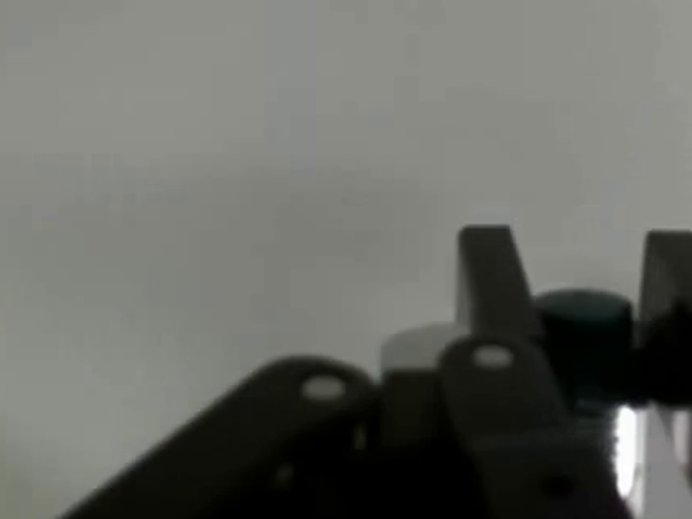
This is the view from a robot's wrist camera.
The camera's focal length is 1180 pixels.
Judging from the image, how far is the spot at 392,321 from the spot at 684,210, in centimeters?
5.5 cm

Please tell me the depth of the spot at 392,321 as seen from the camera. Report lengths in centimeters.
21.0 cm

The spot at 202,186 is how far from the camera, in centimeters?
20.4 cm

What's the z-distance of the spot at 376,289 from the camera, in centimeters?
20.9 cm

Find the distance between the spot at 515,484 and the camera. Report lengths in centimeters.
10.0 cm

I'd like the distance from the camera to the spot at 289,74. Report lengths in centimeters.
19.8 cm

